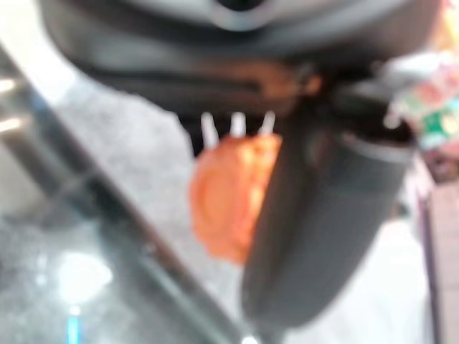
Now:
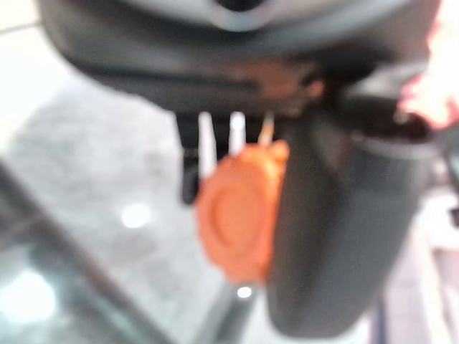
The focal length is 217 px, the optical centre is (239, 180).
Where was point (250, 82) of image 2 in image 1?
on the gripper
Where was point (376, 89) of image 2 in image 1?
moved
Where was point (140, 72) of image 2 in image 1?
on the gripper
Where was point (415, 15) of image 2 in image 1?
on the gripper
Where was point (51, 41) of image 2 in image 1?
on the gripper
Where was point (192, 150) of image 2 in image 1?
moved
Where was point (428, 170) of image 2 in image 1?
on the gripper
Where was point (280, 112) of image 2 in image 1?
on the gripper
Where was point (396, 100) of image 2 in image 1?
on the gripper
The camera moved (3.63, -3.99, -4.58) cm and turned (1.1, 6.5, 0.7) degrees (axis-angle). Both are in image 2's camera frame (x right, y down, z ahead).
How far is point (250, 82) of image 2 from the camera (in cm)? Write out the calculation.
Match in image 1: it moves with the camera, so can't triangulate
Estimated depth ≈ 5.2 cm
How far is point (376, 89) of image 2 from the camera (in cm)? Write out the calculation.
Match in image 1: it moved, so can't triangulate
Estimated depth ≈ 5.1 cm
